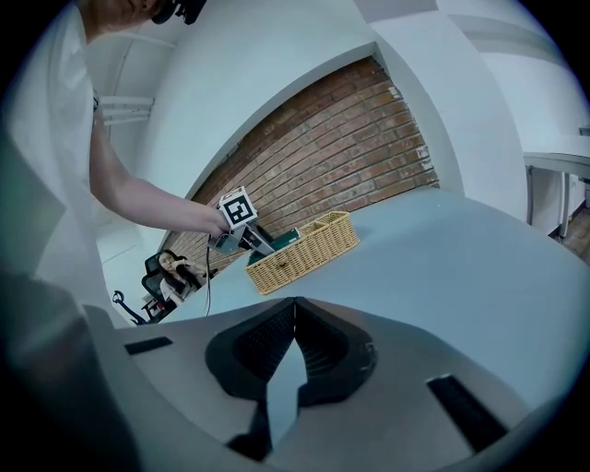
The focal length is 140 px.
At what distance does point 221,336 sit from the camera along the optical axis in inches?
1.93

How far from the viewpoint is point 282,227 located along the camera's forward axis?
35.22 inches

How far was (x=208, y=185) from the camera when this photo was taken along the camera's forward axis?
1034 mm

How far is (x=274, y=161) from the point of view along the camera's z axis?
753mm

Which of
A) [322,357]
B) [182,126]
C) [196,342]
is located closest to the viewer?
[196,342]

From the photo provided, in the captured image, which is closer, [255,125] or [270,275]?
[270,275]

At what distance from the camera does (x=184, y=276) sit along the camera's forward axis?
1.016 metres

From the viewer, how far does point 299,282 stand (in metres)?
0.329

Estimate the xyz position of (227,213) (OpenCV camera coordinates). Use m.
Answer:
(-0.151, -0.044, 0.289)

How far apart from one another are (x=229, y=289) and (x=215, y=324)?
0.512m

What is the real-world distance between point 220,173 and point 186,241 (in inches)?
48.59

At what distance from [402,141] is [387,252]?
577 mm

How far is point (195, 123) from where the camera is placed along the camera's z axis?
708 mm

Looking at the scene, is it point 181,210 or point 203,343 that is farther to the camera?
point 181,210

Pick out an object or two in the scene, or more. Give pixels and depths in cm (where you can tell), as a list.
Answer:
- container (304, 249): 33.7 cm
- packet (281, 238)

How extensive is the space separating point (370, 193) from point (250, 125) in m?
0.731

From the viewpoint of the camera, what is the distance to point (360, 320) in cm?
6.5

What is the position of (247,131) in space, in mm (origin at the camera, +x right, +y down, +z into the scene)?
(-276, -588, 677)
